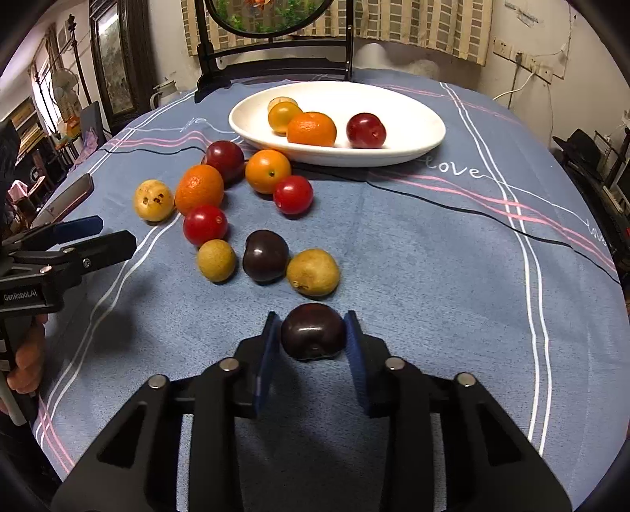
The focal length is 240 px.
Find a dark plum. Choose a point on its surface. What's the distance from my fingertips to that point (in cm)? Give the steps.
Where the fingertips would meet: pixel (313, 324), depth: about 12.9 cm
Dark plum: pixel (313, 331), depth: about 10.7 cm
Forward = object depth - fingertip depth = 10.7 - 12.9 = -2.2 cm
Right of the fingertips: about 0.0 cm
Down from the fingertips: about -0.3 cm
Distance = sqrt(forward^2 + right^2 + down^2) = sqrt((-2.2)^2 + 0.0^2 + (-0.3)^2) = 2.2 cm
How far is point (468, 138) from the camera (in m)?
0.249
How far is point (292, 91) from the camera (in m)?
0.310
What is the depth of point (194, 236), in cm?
15.0
